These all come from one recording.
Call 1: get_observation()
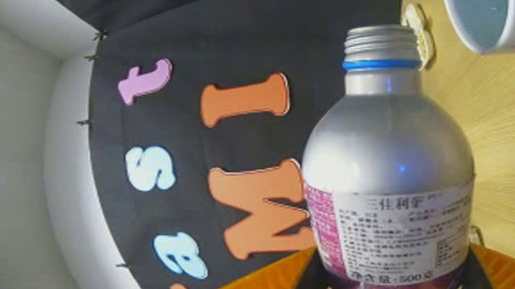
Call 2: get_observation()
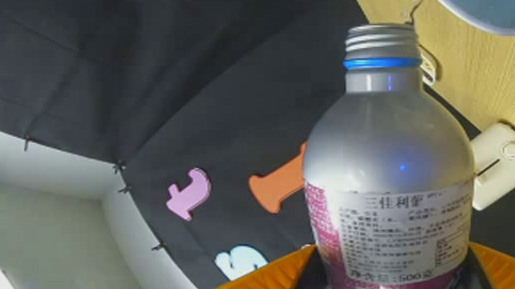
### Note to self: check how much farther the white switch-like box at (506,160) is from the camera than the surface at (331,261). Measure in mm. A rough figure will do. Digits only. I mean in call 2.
257

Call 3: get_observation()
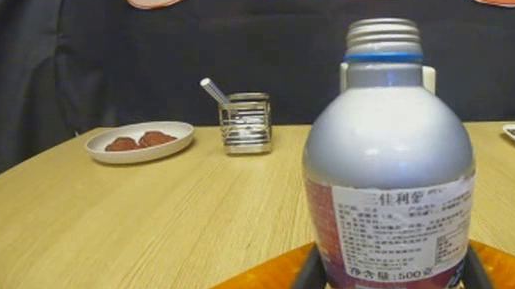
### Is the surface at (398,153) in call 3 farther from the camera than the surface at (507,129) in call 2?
no

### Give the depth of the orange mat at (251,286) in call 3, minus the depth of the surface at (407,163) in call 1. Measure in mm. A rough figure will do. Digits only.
23

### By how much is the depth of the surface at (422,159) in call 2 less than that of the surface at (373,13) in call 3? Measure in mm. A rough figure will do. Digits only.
517

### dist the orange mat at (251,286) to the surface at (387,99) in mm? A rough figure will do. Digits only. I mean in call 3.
92

